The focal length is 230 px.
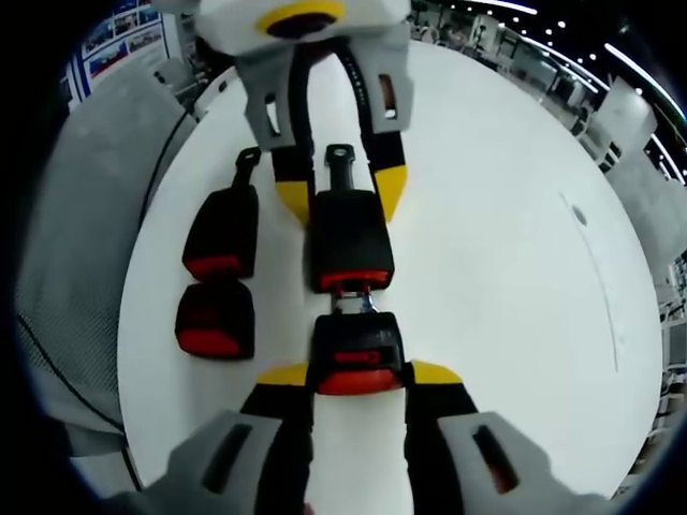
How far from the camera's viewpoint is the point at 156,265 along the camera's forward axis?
0.491ft

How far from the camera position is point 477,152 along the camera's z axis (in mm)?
244

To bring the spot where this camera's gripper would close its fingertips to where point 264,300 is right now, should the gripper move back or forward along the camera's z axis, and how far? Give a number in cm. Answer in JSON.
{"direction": "forward", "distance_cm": 2.0}

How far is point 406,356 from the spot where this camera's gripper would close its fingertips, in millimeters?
33

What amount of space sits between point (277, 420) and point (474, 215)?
218 millimetres

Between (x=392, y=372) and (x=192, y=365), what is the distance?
135mm

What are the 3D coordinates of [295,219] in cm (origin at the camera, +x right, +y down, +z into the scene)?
(-4.4, -3.5, 17.6)

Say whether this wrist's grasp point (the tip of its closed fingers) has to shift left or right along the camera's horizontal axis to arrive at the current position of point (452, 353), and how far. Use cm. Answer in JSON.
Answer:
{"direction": "right", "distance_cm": 6.5}

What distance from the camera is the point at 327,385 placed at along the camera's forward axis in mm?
104

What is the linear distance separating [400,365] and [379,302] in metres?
0.050

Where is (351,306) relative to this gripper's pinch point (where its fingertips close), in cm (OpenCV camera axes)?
(-0.4, -3.5, 1.4)

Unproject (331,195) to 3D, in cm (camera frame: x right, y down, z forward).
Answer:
(-1.4, -4.7, 15.5)

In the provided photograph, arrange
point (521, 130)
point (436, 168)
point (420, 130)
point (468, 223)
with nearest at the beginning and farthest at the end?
point (468, 223) < point (436, 168) < point (420, 130) < point (521, 130)

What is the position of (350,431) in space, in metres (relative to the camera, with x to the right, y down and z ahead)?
(0.000, 0.104, 0.111)

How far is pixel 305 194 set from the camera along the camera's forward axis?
0.141 meters

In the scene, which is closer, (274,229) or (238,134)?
(274,229)

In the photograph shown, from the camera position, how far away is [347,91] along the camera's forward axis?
0.983 feet

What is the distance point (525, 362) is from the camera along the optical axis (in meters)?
0.131

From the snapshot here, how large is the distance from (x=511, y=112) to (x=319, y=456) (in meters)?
0.720

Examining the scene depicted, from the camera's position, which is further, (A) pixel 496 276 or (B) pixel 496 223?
(B) pixel 496 223

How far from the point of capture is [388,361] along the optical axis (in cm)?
10.8

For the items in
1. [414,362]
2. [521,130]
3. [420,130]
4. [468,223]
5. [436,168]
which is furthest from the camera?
[521,130]

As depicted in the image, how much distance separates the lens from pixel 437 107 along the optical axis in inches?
11.71

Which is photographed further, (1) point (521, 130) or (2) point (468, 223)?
(1) point (521, 130)

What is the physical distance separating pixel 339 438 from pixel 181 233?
0.683ft

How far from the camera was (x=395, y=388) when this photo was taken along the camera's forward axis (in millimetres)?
108

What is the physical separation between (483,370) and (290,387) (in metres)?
0.133
